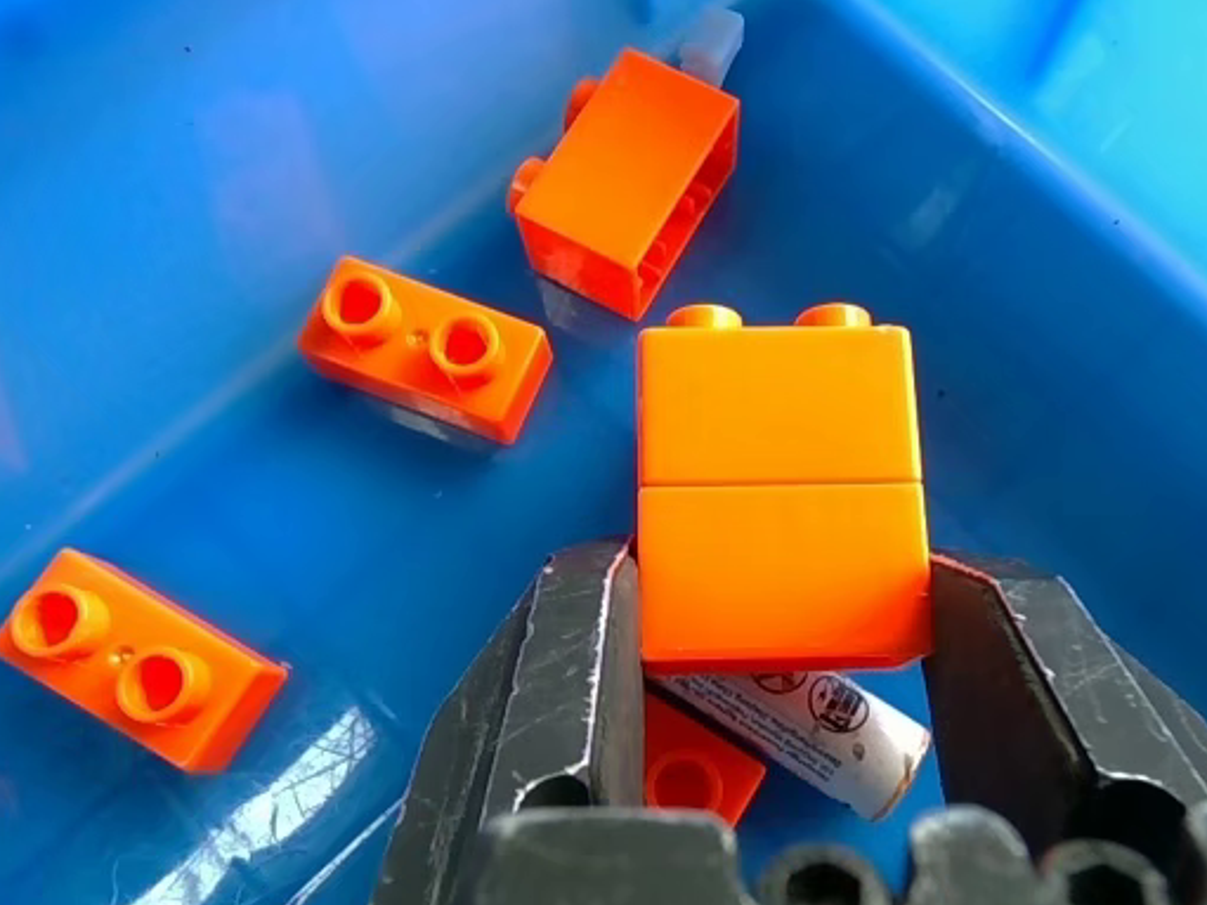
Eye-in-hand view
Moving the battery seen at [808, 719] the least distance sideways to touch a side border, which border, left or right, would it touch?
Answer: right
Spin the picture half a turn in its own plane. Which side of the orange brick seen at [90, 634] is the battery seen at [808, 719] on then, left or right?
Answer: left
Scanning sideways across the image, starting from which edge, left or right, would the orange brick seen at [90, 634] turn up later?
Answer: right
